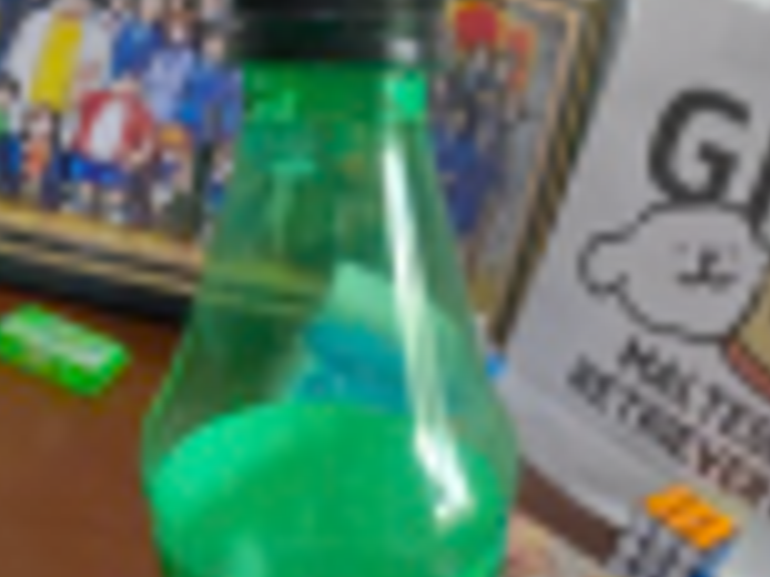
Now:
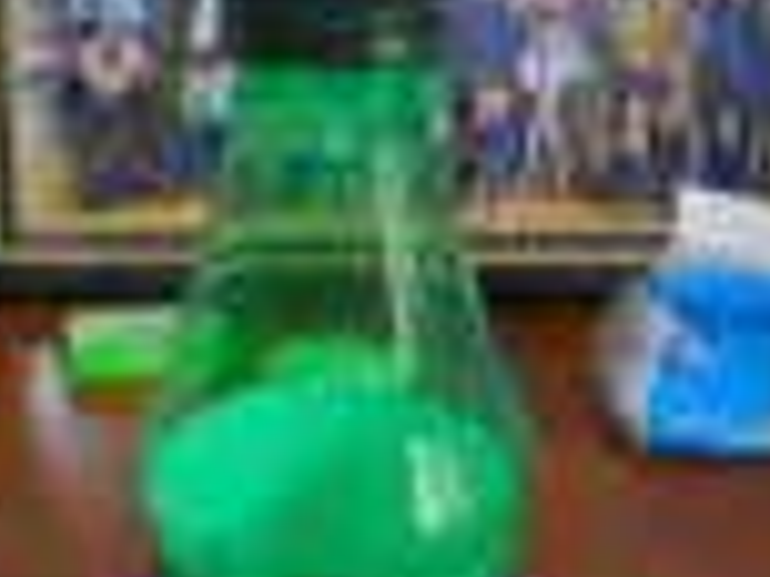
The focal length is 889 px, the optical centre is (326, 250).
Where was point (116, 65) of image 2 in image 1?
out of view
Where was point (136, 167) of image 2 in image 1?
out of view
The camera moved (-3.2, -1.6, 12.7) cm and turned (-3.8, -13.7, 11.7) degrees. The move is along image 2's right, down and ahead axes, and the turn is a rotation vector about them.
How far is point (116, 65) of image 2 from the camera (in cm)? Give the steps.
Match in image 1: out of view, so can't triangulate
Depth by eye ≈ 52.5 cm
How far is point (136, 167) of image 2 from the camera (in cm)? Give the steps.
Match in image 1: out of view, so can't triangulate
Depth by eye ≈ 53.9 cm
